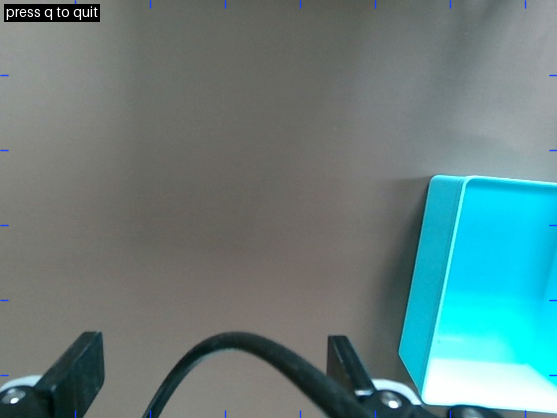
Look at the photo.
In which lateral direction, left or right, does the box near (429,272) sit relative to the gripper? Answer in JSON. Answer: {"answer": "right"}
